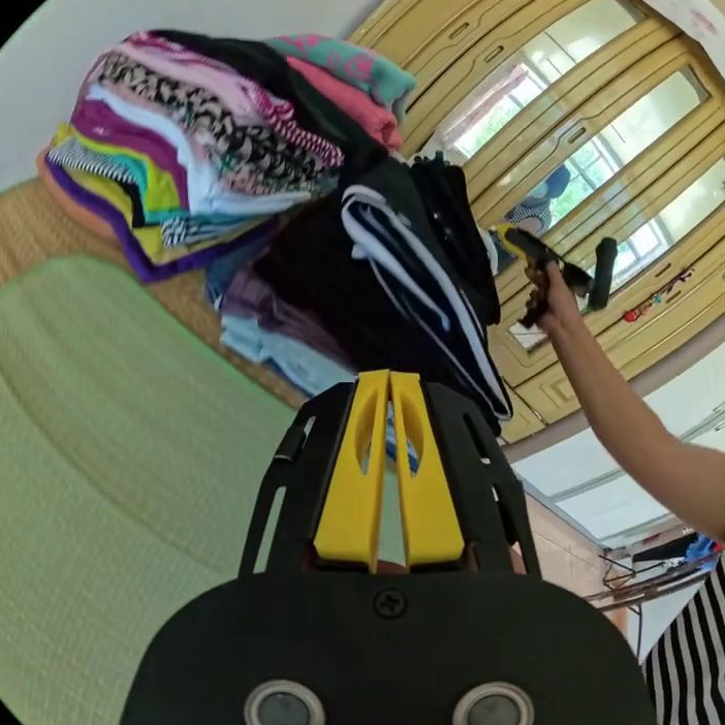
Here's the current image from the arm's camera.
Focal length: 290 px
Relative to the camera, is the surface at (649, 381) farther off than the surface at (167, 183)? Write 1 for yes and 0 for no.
1

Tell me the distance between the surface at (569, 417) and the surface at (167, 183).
Estimated: 169.1 centimetres.

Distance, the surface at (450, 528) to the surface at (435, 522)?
The distance is about 0.4 centimetres.

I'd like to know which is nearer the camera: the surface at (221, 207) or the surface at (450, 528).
It looks like the surface at (450, 528) is nearer.

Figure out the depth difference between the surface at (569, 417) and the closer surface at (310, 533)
Around 118.1 centimetres, I think.

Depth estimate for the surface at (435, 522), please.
Approximately 6.4 centimetres.

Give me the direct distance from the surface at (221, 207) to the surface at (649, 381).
Somewhere around 168.1 centimetres.

